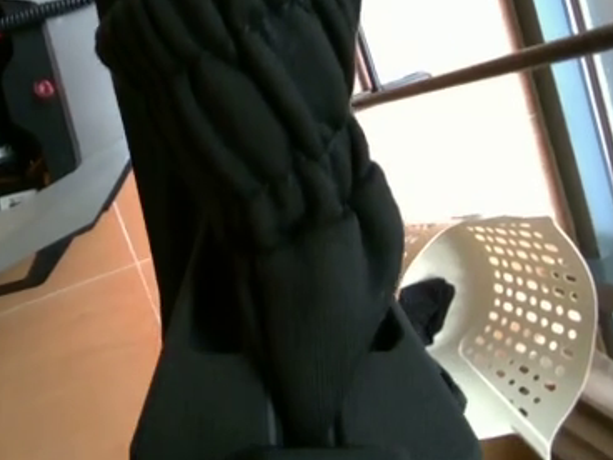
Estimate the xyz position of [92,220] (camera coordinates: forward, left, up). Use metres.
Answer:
(0.848, 0.352, 0.015)

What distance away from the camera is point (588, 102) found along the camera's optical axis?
4.215 feet

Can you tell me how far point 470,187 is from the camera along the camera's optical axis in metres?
1.282

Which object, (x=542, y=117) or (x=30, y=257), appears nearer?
(x=30, y=257)

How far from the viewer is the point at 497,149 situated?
4.217ft

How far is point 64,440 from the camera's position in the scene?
3.793ft

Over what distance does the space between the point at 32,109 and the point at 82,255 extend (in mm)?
386

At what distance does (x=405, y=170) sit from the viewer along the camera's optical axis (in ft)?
4.055

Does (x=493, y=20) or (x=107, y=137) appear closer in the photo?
(x=107, y=137)

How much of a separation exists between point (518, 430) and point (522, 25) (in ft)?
2.780

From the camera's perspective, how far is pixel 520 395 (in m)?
1.090

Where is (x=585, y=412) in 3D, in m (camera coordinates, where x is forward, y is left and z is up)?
(1.155, -0.540, -0.356)

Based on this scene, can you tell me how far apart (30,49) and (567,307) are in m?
1.057

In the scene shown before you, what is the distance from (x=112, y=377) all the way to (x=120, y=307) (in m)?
0.162

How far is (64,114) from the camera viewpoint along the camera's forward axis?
82.0cm

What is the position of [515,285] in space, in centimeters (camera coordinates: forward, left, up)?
(120.5, -43.0, -11.5)

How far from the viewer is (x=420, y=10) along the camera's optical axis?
119.0 cm

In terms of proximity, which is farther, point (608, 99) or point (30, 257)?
point (608, 99)

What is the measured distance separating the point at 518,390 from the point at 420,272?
299 millimetres

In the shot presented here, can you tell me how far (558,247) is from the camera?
1025 mm

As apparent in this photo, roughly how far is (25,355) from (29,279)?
0.337 m
